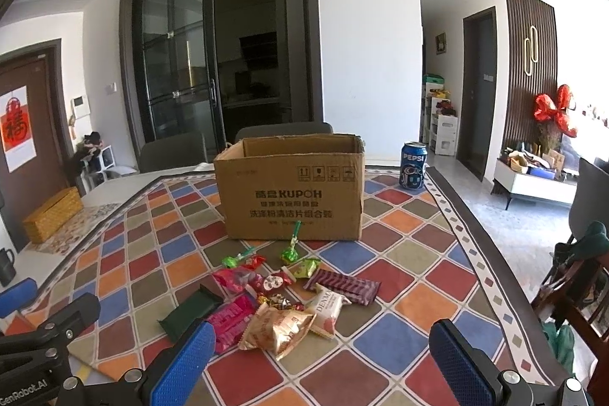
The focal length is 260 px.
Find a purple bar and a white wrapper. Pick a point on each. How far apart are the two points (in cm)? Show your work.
Purple bar: pixel (344, 288), depth ≈ 33.9 cm
White wrapper: pixel (329, 311), depth ≈ 29.1 cm
Gap in the image plane ≈ 2.8 cm
Depth gap = 33.9 − 29.1 = 4.8 cm
Distance = √(gap in the image plane² + depth gap²) = √(2.8² + 4.8²) = 5.6 cm
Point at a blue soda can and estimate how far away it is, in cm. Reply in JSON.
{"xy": [413, 166], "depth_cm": 57.3}
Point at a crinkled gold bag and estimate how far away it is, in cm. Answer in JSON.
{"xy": [280, 328], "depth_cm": 25.2}
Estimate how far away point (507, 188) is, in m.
1.952
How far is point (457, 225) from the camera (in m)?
0.470
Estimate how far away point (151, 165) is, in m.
0.986
